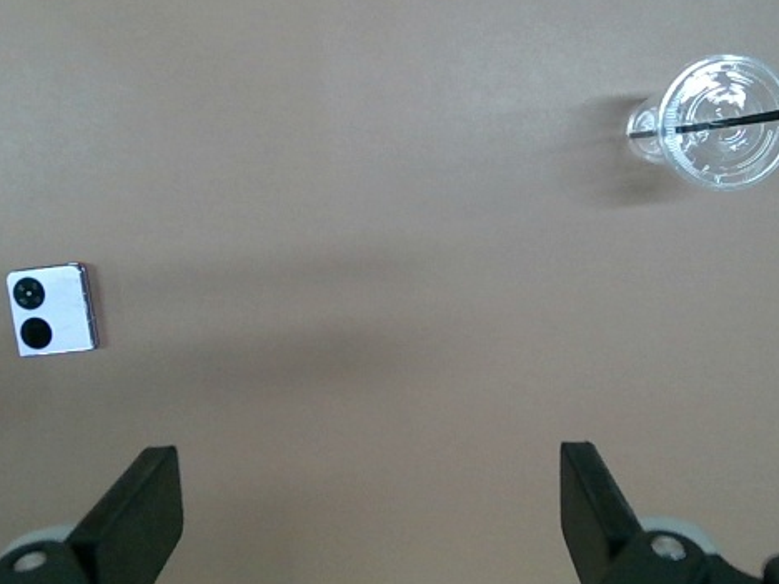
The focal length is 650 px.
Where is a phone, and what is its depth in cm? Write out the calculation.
Position in the image: (52, 313)
Opposite edges: (45, 267), (58, 351)
Size in pixels = √((58 − 45)² + (351 − 267)²) = 85 px
True size ≈ 8.4 cm
Depth = focal length × true size / size in pixels = 650 × 8.4 / 85 = 64.2 cm
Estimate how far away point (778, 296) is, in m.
0.612
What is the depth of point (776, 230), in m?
0.606
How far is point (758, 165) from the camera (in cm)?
46.3
